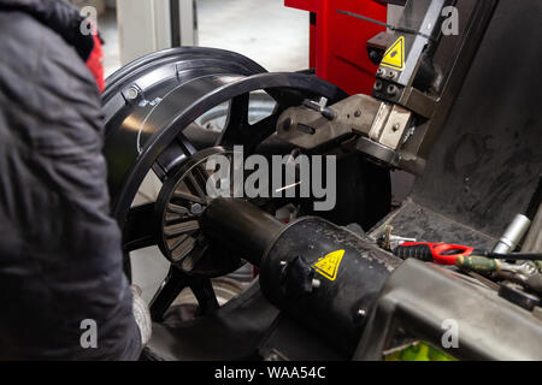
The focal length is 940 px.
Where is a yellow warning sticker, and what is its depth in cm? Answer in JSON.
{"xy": [395, 55], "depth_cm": 172.2}
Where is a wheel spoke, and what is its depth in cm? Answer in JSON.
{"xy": [168, 292], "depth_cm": 185.5}
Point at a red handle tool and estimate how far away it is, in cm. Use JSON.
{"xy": [432, 252], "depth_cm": 157.8}
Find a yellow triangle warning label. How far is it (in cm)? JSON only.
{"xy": [329, 265], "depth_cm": 154.1}
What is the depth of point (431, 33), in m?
1.731
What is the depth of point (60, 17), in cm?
119.1
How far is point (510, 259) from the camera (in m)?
1.487
